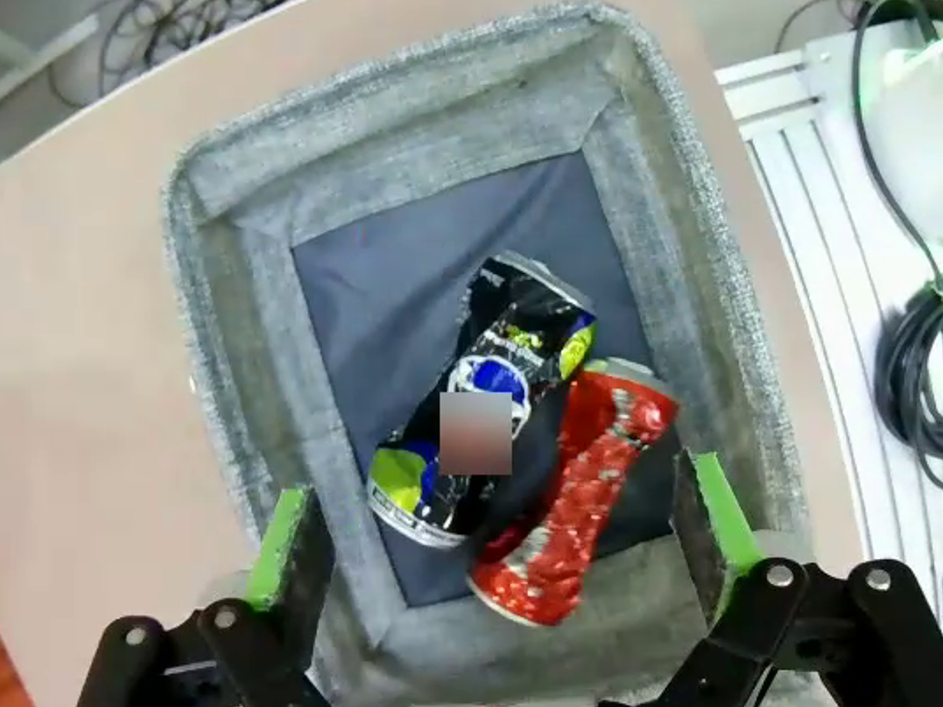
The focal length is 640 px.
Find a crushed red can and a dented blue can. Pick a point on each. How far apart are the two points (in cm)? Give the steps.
Crushed red can: pixel (586, 488), depth ≈ 26.6 cm
Dented blue can: pixel (489, 405), depth ≈ 27.2 cm
Difference in the image plane ≈ 5.5 cm
Depth difference = 27.2 - 26.6 = 0.6 cm
Total distance = √(difference in the image plane² + depth difference²) = √(5.5² + 0.6²) = 5.5 cm
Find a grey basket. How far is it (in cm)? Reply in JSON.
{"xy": [227, 329], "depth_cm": 27.9}
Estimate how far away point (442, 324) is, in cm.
31.8
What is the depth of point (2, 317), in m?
0.354
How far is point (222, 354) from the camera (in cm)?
26.8
